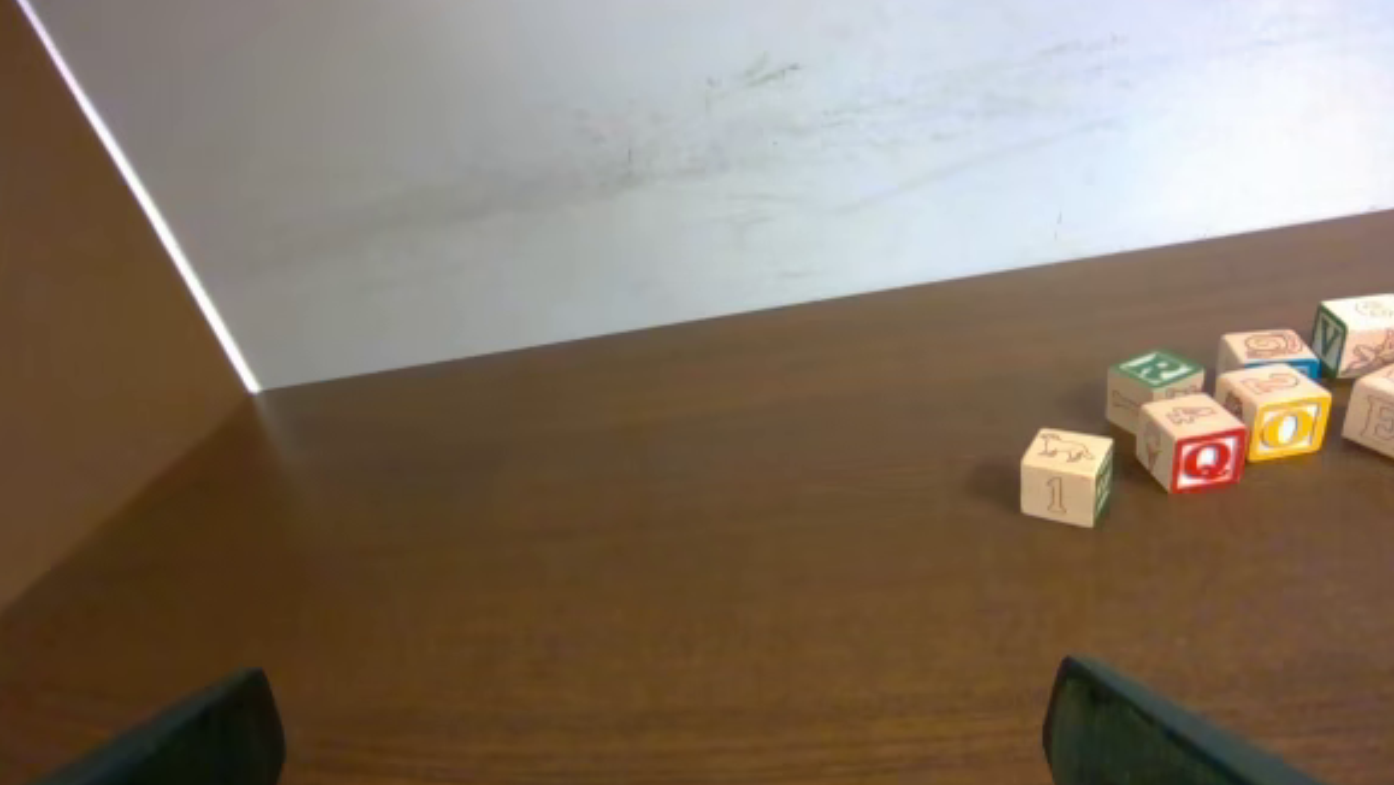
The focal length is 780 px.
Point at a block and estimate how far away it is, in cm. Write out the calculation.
Location: (1065, 463)
Opposite edges: (1058, 522), (1073, 434)
Size in pixels = sqrt((1073 - 1058)^2 + (522 - 434)^2) = 89 px
Real size ≈ 3.9 cm
Distance from the camera = focal length * real size / size in pixels = 780 * 3.9 / 89 = 34.2 cm
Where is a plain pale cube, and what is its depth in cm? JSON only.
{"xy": [1392, 410], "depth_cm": 32.1}
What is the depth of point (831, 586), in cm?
34.8
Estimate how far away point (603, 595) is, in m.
0.377
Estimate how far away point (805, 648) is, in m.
0.320
